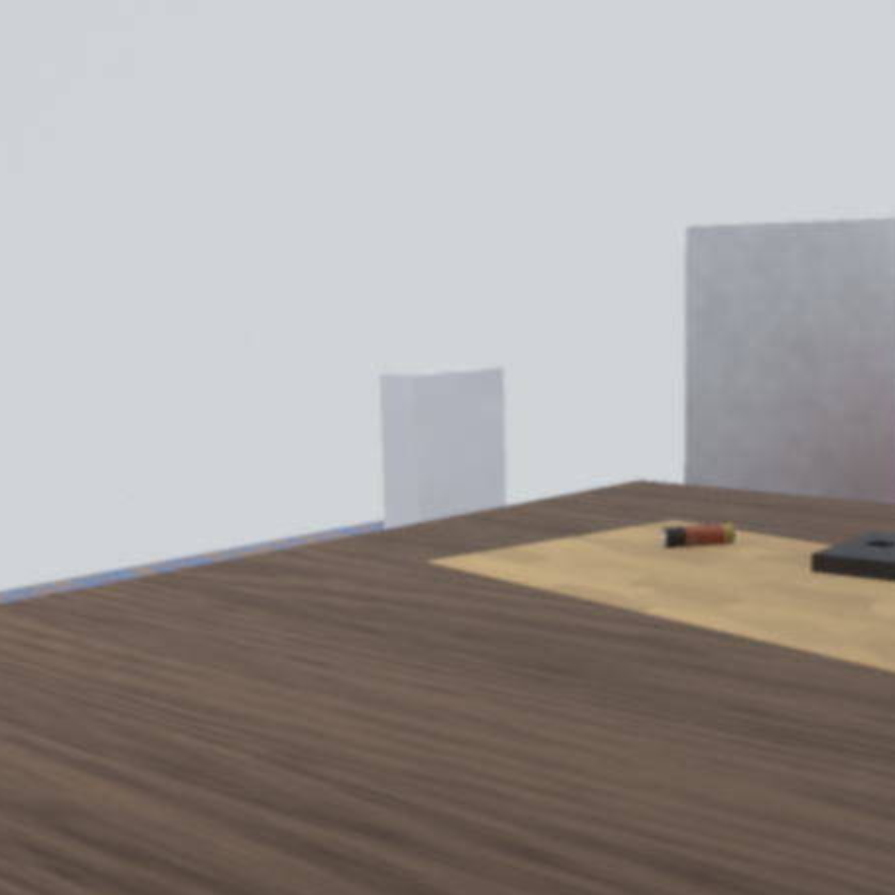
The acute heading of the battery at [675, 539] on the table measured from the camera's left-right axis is 10°.
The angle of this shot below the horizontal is 6°.
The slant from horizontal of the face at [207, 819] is 0°.
